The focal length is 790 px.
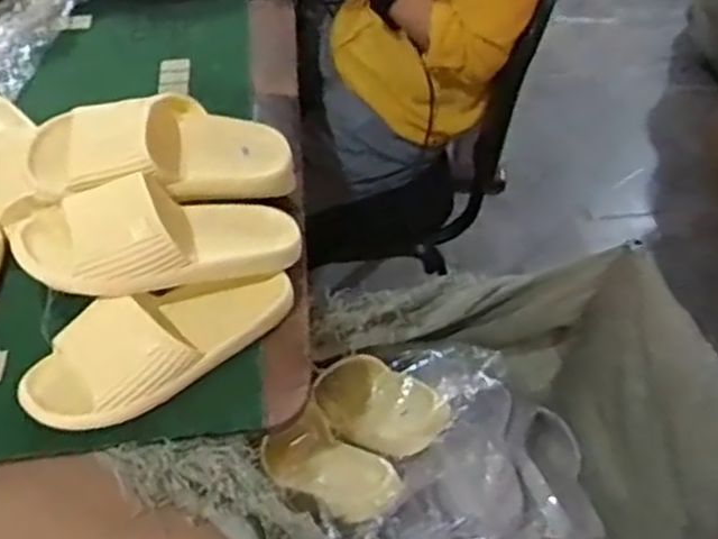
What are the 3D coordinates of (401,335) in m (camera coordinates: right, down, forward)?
(0.049, 0.077, 0.925)

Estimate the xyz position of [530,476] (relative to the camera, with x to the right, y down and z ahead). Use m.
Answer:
(0.188, 0.228, 0.866)

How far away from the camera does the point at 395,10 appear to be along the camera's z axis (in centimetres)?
114.0

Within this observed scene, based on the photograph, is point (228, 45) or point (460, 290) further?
point (228, 45)

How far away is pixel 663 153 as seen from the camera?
215.3 cm

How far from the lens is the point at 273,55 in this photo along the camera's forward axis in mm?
1279

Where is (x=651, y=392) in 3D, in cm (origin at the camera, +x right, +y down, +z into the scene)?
(28.7, 12.1, 77.0)

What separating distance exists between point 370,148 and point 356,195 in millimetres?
83

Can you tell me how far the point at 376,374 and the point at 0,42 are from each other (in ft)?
2.38

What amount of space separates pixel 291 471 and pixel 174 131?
37.3cm

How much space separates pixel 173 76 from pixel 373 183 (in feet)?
1.13

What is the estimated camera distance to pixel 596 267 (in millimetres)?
830

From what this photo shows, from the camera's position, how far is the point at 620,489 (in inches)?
37.12

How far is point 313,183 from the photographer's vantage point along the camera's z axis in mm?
1268

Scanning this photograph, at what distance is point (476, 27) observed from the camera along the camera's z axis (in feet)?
3.82

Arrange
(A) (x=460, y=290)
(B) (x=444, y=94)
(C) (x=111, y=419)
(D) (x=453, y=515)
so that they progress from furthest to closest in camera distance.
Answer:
(B) (x=444, y=94) → (A) (x=460, y=290) → (D) (x=453, y=515) → (C) (x=111, y=419)

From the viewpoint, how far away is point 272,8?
126.1 cm

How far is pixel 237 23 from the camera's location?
1.16 meters

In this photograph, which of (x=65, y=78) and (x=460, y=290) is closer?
(x=460, y=290)

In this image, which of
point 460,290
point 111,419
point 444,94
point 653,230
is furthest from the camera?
point 653,230

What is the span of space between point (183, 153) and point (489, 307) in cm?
38.6

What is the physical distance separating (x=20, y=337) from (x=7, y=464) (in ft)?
0.47

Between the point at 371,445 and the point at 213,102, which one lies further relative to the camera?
the point at 213,102
